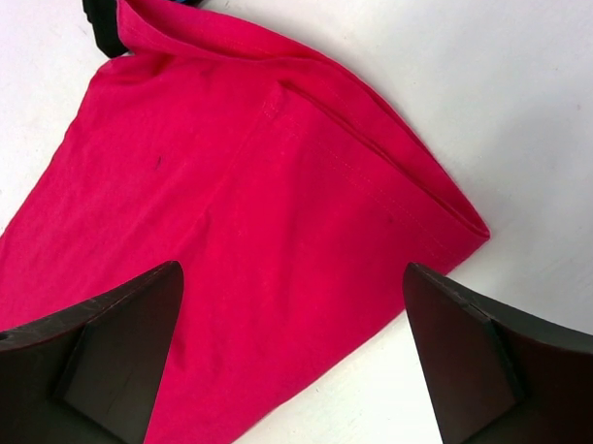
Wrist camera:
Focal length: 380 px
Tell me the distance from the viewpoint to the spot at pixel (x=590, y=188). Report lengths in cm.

17.4 cm.

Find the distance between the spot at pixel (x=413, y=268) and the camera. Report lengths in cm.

13.6 cm.

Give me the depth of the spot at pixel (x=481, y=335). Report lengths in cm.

8.5 cm.

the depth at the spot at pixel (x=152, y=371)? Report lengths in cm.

11.9 cm.

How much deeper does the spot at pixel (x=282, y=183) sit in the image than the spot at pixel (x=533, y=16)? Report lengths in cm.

6.2 cm.

